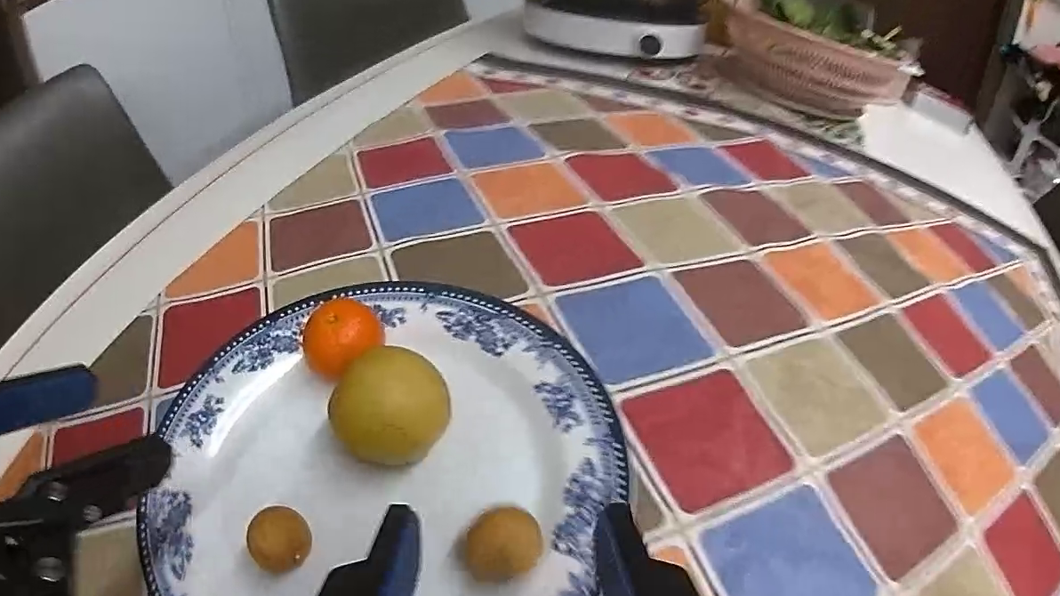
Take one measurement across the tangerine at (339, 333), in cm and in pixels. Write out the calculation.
Actual size ≈ 3.9 cm
Endpoints: (305, 360), (370, 309)
Apparent size = √((370 - 305)² + (360 - 309)²) = 83 px
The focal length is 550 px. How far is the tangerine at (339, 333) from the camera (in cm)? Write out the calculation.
Distance from the camera = focal length × actual size / apparent size = 550 × 3.9 / 83 = 25.8 cm
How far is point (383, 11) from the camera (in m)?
0.711
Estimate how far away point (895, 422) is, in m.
0.247
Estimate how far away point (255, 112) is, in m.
0.951
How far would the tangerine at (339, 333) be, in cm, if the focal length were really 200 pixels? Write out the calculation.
Distance from the camera = focal length × actual size / apparent size = 200 × 3.9 / 83 = 9.4 cm
